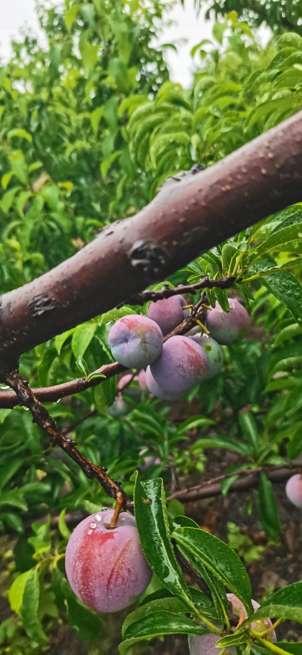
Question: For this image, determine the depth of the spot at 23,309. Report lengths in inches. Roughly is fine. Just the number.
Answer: 7

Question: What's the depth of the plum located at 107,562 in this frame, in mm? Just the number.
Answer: 220

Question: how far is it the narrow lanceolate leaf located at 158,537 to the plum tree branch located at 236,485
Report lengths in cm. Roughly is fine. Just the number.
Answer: 29

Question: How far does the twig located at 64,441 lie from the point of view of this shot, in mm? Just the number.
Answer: 221

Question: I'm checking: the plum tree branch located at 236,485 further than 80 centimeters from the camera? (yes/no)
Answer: no

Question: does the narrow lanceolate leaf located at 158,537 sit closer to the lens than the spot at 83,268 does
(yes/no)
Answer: no

